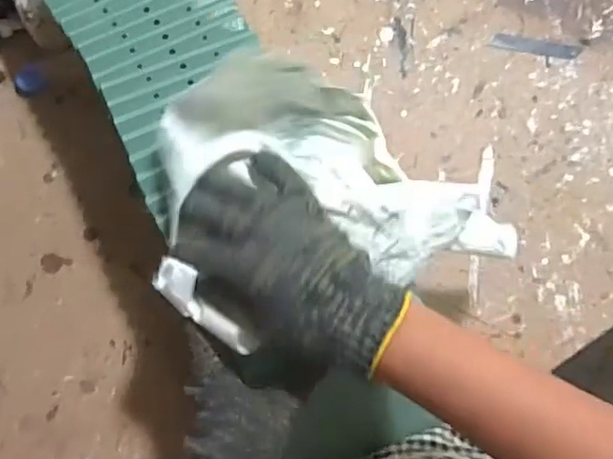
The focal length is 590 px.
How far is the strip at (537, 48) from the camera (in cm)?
65.2
